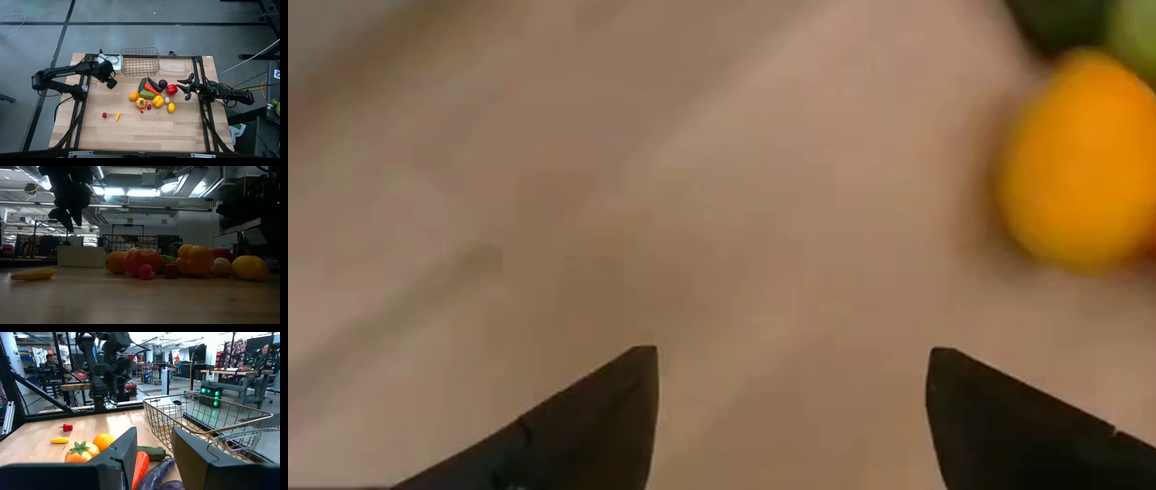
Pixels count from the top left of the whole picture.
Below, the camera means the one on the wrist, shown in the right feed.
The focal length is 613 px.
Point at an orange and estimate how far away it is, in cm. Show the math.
Pixel: (1085, 161)
Edge pixels: (1030, 253), (1152, 90)
Size in the image = sqrt((1152 - 1030)^2 + (253 - 90)^2) = 204 px
Physical size ≈ 8.1 cm
Depth = focal length * physical size / size in the image = 613 * 8.1 / 204 = 24.3 cm
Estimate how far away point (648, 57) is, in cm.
22.1
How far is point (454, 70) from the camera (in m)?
0.205
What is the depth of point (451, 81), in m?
0.204
